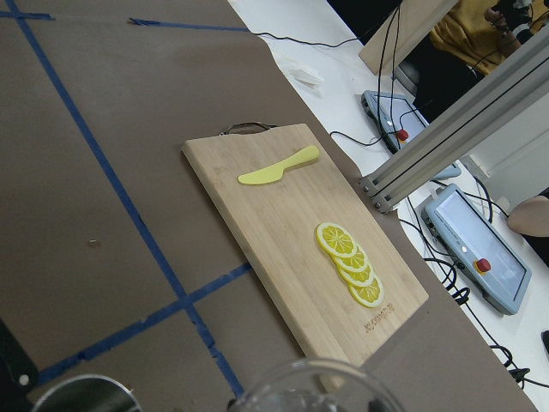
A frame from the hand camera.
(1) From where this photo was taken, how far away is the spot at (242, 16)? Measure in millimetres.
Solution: I'd say 991 mm.
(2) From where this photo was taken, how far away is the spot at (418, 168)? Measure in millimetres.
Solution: I'd say 583 mm.
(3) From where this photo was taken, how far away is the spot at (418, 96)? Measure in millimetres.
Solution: I'd say 1429 mm.
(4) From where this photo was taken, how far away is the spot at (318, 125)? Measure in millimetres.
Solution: I'd say 696 mm.
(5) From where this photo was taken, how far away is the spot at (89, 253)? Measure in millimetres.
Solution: I'd say 367 mm.
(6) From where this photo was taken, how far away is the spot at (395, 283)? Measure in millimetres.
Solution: I'd say 547 mm.
